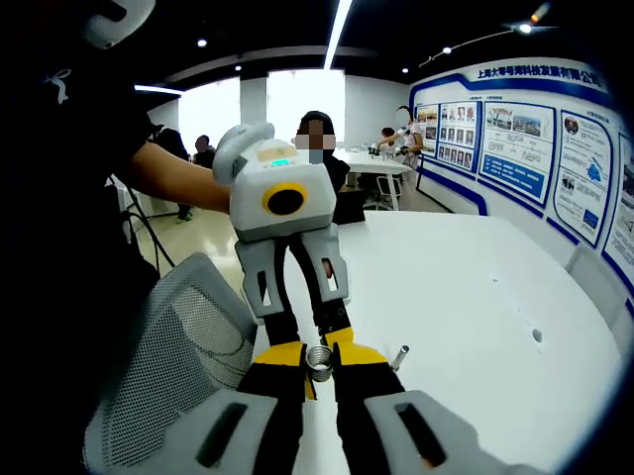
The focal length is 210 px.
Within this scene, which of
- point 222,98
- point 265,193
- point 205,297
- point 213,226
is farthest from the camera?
point 222,98

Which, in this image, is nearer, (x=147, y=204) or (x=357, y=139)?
(x=147, y=204)

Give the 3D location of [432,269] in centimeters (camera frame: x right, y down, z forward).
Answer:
(28.8, 6.3, 48.2)

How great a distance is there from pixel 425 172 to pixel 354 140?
1.73 m

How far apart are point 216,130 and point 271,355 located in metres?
5.30

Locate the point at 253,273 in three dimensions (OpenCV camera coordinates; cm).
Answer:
(-5.1, 2.1, 15.1)

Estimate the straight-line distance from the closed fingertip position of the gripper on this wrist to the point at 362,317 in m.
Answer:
0.26

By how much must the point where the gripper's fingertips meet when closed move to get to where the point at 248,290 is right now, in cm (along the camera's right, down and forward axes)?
(-5.7, -2.8, 2.0)

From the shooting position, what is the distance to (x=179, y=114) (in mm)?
3546

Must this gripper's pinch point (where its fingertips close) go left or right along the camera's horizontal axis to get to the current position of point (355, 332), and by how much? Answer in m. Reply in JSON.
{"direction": "right", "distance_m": 0.055}

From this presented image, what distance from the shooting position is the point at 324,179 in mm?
127

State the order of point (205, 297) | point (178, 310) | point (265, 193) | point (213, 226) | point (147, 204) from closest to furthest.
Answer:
point (265, 193), point (178, 310), point (205, 297), point (213, 226), point (147, 204)

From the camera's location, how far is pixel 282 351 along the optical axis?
93 mm

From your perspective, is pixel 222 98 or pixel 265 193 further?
pixel 222 98

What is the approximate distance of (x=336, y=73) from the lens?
11.331 ft

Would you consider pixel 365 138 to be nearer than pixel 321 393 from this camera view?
No

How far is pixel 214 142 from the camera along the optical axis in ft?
13.31

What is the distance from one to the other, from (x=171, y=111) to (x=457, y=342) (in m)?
6.21

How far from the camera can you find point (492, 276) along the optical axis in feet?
1.44

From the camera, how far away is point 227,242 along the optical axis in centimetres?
223.5

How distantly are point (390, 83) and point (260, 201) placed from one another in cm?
526.8

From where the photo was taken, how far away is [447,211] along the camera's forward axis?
3.06m

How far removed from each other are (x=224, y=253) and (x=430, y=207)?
10.616 ft

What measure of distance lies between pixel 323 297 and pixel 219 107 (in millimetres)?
5322

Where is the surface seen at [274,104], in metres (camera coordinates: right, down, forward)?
(-1.010, -3.116, 3.786)

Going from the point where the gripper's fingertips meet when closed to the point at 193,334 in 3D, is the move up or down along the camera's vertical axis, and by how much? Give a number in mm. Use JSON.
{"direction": "down", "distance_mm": 68}

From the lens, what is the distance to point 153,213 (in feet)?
10.01
